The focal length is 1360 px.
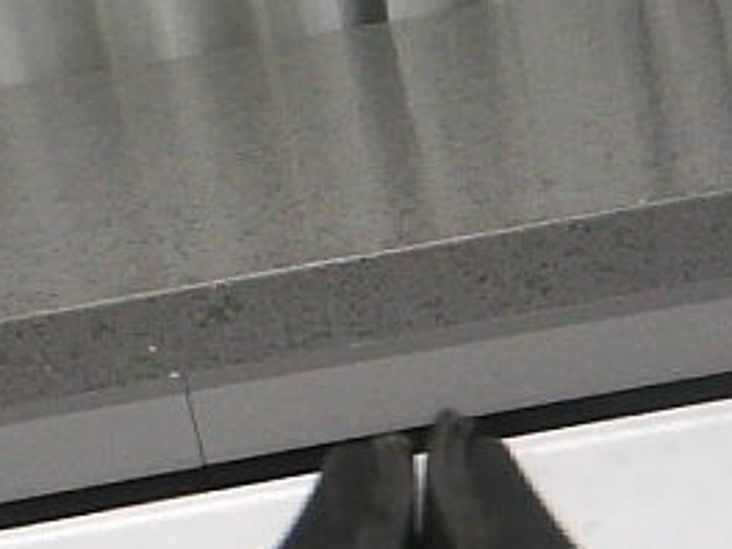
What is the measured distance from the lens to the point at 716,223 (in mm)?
563

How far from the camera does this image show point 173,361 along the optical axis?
0.585 metres

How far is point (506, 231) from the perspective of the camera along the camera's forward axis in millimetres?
565

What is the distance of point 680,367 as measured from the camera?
59.5 centimetres

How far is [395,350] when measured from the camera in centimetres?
58.6

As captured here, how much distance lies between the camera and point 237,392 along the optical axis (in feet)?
1.945

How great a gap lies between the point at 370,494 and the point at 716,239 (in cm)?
47.7

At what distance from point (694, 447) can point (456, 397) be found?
10.5 cm

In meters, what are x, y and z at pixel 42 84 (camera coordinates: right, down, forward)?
(-0.267, -0.158, 1.133)

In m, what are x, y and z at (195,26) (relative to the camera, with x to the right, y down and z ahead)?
(-0.145, -0.212, 1.156)

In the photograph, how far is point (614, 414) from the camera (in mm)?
604

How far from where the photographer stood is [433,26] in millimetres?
1074

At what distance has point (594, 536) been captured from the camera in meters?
0.512

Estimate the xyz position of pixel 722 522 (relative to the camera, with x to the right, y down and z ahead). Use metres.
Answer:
(0.132, 0.091, 0.503)

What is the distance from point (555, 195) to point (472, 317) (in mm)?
68
